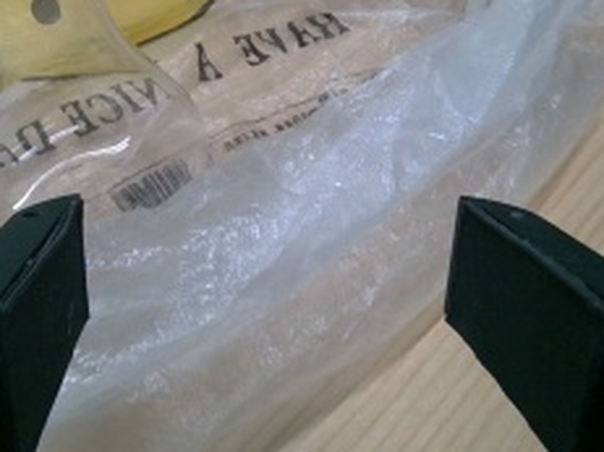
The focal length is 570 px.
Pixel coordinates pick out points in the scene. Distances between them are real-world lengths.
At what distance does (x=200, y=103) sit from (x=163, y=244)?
12.5cm

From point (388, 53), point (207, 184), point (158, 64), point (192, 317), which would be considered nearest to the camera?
point (192, 317)

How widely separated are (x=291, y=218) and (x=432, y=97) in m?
0.062

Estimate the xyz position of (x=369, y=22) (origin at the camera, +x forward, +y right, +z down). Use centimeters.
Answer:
(27.7, 3.2, -9.9)

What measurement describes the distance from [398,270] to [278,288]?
5.4 centimetres

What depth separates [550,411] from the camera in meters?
0.084

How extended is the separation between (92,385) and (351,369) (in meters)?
0.089

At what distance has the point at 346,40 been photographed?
0.269 m

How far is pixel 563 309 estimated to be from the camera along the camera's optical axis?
0.080 metres

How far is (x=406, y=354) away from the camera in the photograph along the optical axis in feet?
0.634

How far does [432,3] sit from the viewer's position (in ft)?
0.935

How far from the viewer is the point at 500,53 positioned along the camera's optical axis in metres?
0.184

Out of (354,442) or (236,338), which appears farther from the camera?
(354,442)

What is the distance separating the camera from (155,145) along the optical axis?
22.1 cm

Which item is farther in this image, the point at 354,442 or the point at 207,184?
the point at 354,442

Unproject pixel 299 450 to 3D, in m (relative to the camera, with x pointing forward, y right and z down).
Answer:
(0.172, -0.001, 0.066)

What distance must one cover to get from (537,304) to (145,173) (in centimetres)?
16.3

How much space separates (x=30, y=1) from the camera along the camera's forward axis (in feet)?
0.379

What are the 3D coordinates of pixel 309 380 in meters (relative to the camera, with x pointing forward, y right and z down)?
(0.174, 0.002, 0.046)

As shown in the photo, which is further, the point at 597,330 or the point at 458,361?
the point at 458,361

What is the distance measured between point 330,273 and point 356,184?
0.028m

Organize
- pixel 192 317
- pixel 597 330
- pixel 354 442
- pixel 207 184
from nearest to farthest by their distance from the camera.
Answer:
pixel 597 330 < pixel 192 317 < pixel 207 184 < pixel 354 442

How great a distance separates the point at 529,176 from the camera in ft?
0.706
